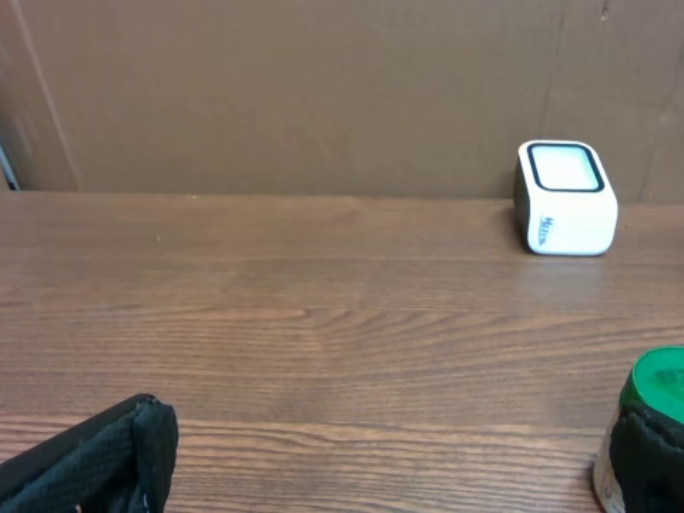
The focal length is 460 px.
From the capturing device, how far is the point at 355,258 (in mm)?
487

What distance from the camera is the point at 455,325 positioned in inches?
15.13

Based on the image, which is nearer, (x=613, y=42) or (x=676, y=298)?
(x=676, y=298)

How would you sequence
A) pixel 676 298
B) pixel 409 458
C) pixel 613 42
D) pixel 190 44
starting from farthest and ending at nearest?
pixel 190 44, pixel 613 42, pixel 676 298, pixel 409 458

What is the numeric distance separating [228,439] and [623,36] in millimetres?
574

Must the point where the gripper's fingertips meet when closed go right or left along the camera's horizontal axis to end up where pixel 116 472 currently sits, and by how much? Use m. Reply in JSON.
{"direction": "left", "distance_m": 0.048}

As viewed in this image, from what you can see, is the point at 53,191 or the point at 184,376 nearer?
the point at 184,376

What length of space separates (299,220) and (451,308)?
24.0 cm

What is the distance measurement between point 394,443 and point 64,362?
10.17 inches

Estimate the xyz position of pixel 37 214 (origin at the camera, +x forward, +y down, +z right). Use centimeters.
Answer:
(61.5, -5.3, -37.8)

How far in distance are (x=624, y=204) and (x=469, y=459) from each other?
466mm

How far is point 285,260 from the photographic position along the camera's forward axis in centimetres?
49.0

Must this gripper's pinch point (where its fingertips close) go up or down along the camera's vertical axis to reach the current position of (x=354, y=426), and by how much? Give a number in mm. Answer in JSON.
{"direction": "down", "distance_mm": 77}

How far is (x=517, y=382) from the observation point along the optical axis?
0.32m

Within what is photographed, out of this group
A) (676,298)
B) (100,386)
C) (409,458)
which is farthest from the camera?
(676,298)

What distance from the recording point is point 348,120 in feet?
1.99

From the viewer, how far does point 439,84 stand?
22.21 inches

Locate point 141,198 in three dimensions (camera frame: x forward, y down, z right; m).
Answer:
(0.650, -0.078, -0.267)

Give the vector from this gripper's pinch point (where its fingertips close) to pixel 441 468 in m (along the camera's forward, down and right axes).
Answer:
(0.175, 0.092, 0.051)

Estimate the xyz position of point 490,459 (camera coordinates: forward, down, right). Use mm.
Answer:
(272, 123, 91)

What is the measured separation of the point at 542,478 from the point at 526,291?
0.20m

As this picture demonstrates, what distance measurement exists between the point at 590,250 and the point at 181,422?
412 millimetres

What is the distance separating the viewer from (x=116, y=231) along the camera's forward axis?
0.57 meters

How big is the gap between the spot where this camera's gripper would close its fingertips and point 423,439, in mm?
214

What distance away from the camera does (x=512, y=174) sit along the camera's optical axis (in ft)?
1.98

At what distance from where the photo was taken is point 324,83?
1.934ft

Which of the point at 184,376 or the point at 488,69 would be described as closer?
the point at 184,376
